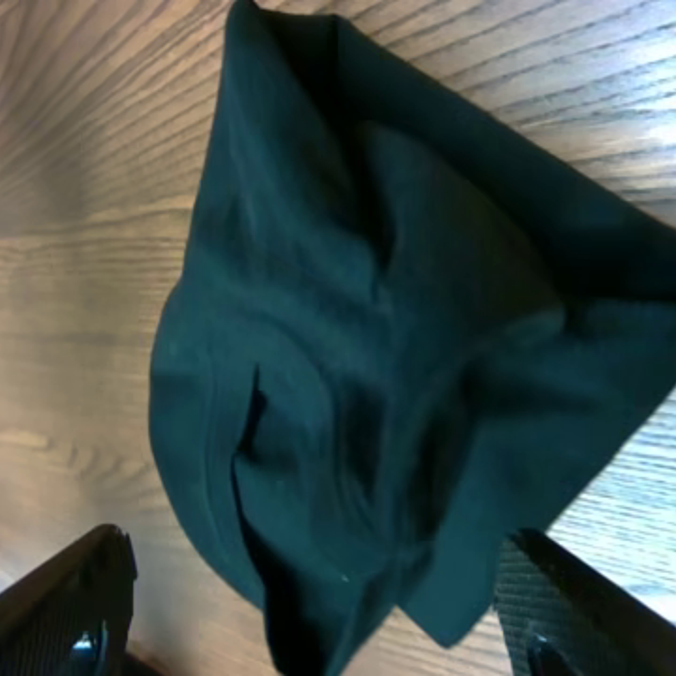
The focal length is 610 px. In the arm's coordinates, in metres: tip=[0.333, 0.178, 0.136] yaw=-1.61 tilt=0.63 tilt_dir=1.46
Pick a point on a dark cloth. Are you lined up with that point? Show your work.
Dark cloth: pixel (438, 318)
Where the gripper would land if it went straight down: (539, 341)
Gap right in the picture ~ -0.024 m
Gap up in the picture ~ 0.008 m
Picture right, in the arm's axes = (cos(yaw), sin(yaw)) = (cos(-1.61), sin(-1.61)) = (-0.039, -0.999)
Picture up, in the arm's axes = (-sin(yaw), cos(yaw)) = (0.999, -0.039)
Move = gap right * picture right + gap up * picture up = -0.024 * (-0.039, -0.999) + 0.008 * (0.999, -0.039) = (0.009, 0.024) m
New position = tip + move = (0.333, 0.178) + (0.009, 0.024) = (0.342, 0.202) m
Distance to move = sqrt(0.009**2 + 0.024**2) = 0.026 m
Lined up (within 0.02 m)? 0.026 >= 0.02, so no
